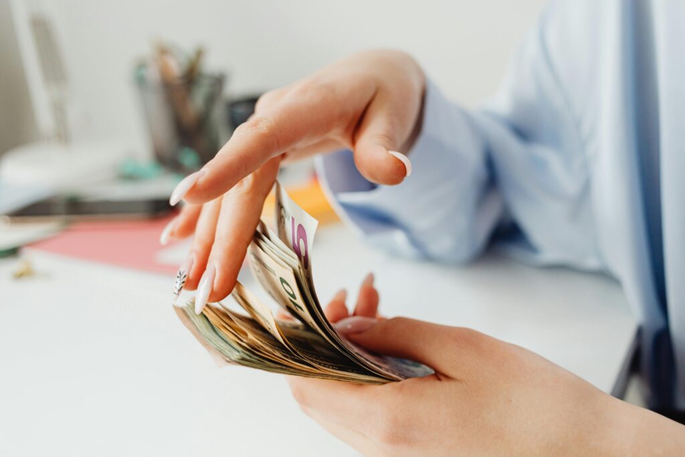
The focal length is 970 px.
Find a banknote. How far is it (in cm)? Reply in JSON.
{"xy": [300, 301], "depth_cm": 60.9}
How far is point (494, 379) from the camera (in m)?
0.641
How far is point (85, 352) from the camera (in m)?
0.779
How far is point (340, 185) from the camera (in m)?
0.869
